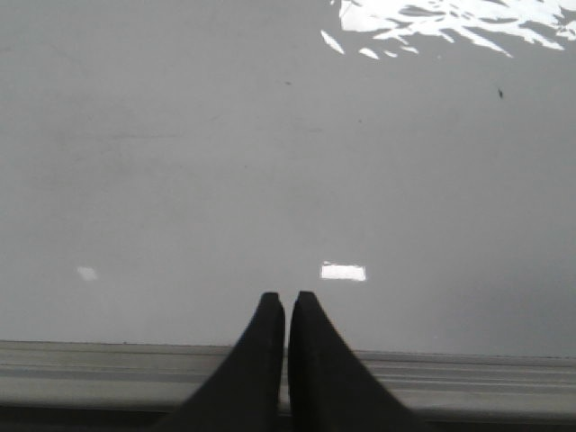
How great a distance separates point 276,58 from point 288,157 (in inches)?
1.60

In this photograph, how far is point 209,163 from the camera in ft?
0.569

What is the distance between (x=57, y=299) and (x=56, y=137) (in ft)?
0.204

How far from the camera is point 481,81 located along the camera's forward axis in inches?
7.00

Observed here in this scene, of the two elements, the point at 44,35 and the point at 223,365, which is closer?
the point at 223,365

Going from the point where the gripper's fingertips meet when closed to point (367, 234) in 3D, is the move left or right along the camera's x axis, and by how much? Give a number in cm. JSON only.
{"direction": "right", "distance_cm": 3.0}

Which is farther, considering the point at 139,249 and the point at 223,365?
the point at 139,249

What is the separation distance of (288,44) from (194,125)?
1.96 inches

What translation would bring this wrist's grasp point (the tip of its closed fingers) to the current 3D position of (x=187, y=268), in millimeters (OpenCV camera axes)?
(-38, -6, 51)

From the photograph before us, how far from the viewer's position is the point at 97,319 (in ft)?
0.537

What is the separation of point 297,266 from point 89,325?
0.258 ft

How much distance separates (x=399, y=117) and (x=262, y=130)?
54mm

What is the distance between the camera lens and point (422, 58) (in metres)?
0.179

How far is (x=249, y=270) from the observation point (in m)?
0.167

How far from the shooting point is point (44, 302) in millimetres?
165

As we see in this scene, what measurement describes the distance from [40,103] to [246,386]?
155 mm

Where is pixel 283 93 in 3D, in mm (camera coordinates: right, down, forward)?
(-2, -42, 177)

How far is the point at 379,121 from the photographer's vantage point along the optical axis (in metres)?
0.176

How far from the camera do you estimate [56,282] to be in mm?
167

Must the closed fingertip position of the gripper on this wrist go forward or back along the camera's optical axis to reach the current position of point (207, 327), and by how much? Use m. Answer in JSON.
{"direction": "forward", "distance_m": 0.047}

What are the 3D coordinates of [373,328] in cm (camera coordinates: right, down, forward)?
(3.1, 4.7, 16.1)

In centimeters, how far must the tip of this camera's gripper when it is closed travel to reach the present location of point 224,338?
5.4

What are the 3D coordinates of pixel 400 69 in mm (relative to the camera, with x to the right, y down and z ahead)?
(45, -51, 179)

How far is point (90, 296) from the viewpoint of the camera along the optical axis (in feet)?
0.545
